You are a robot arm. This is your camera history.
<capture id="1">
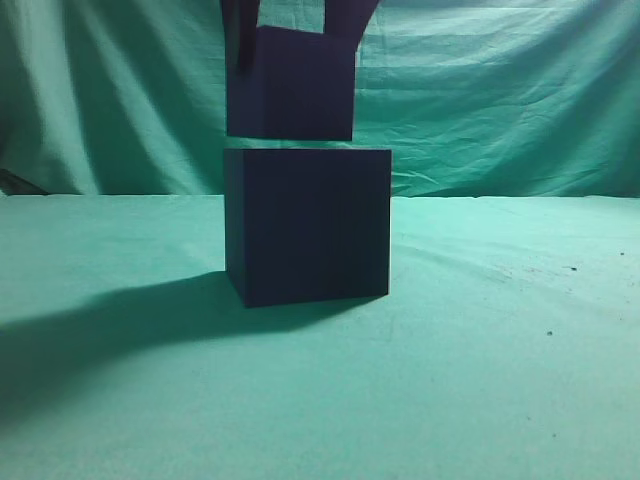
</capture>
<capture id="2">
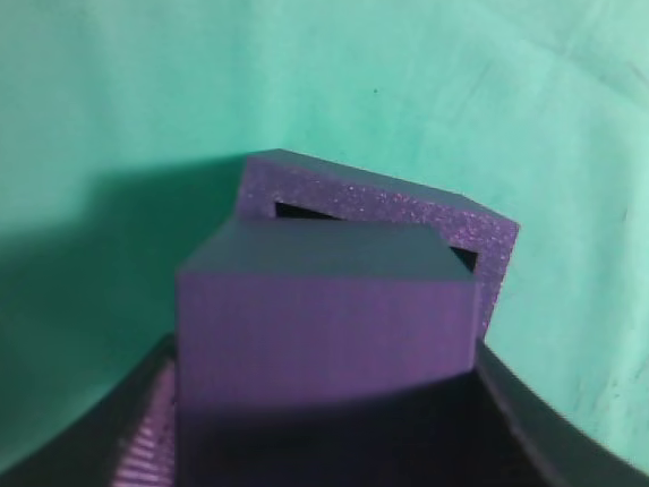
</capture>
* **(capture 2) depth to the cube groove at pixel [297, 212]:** 6.6 inches
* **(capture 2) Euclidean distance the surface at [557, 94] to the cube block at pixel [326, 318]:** 7.3 inches
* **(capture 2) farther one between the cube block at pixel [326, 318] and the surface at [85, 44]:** The surface at [85, 44]
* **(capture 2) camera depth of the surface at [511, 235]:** 6.4 inches
